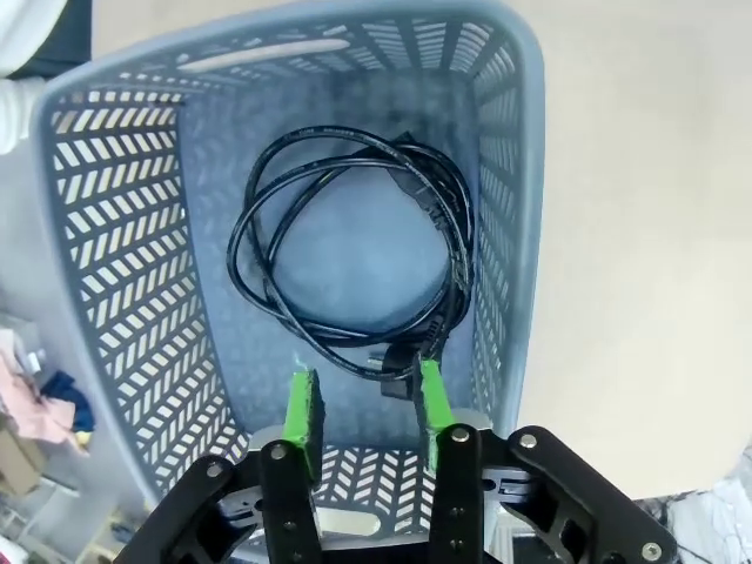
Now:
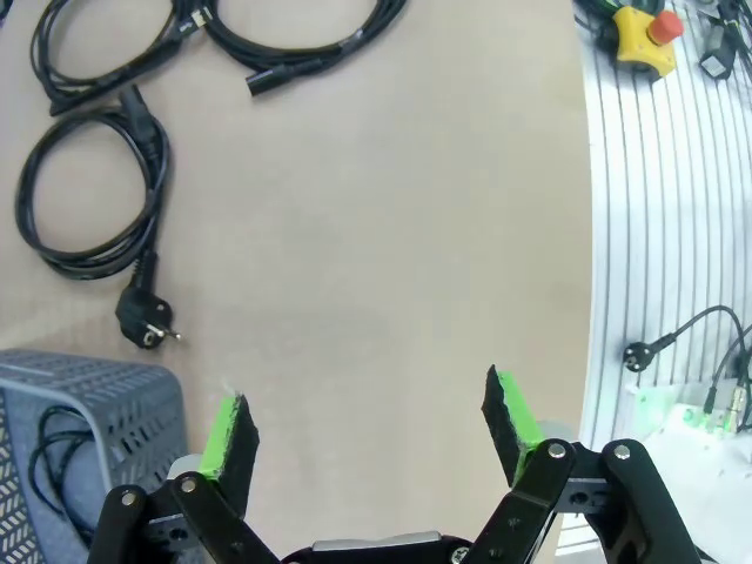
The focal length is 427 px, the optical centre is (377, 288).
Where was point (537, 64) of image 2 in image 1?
out of view
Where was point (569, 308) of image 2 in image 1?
out of view
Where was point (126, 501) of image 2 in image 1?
on the gripper
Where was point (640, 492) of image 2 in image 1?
on the gripper
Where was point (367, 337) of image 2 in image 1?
[679, 49]
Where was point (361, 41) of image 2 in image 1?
out of view
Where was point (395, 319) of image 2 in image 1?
[700, 36]
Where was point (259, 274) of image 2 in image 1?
out of view
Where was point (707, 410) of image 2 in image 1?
out of view
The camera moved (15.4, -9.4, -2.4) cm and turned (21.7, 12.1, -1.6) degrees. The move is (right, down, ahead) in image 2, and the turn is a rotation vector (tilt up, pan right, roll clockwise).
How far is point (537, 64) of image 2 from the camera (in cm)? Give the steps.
Same point in image 1: out of view, so can't triangulate
Depth ≈ 29.6 cm
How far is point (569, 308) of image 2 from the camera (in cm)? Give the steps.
Same point in image 1: out of view, so can't triangulate
Depth ≈ 30.1 cm
